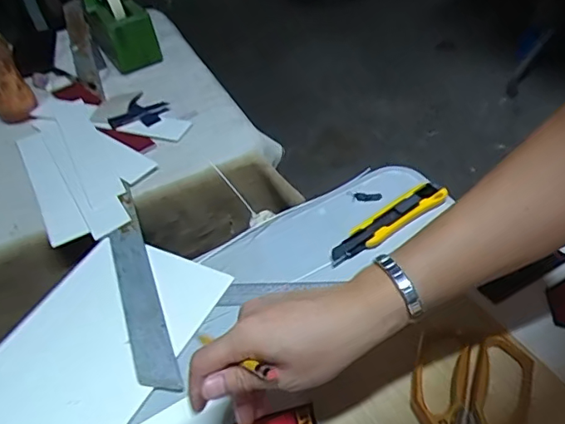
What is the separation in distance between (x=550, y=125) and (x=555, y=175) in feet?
0.122

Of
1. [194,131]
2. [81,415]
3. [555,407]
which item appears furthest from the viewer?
[194,131]

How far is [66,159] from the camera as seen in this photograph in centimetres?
78.3

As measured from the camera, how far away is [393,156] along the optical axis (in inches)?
72.60

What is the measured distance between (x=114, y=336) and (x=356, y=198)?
0.318 m

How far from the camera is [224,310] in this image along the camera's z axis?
1.883 ft

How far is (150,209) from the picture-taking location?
73.5 cm

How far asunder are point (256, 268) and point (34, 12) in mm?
2266

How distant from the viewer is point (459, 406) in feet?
1.487

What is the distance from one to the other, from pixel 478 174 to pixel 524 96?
1.390ft

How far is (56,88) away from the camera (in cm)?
95.3

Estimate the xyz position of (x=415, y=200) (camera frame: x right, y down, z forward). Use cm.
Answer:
(15.7, -1.3, 63.4)

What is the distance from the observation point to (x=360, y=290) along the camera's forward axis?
37.2cm

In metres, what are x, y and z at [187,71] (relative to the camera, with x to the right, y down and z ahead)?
(-0.159, -0.235, 0.919)

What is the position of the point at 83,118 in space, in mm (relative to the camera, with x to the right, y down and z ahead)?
(-308, -145, 857)

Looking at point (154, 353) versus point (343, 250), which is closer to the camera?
point (154, 353)

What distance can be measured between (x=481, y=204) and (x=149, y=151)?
1.739ft

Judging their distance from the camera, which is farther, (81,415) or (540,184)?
(81,415)

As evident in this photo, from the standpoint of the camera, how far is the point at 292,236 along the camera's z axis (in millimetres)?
640

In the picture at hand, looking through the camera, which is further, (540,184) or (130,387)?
(130,387)

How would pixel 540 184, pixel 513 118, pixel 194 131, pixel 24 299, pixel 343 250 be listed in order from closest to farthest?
pixel 540 184, pixel 343 250, pixel 24 299, pixel 194 131, pixel 513 118

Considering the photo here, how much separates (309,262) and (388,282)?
0.246 m

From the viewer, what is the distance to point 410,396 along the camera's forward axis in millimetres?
468
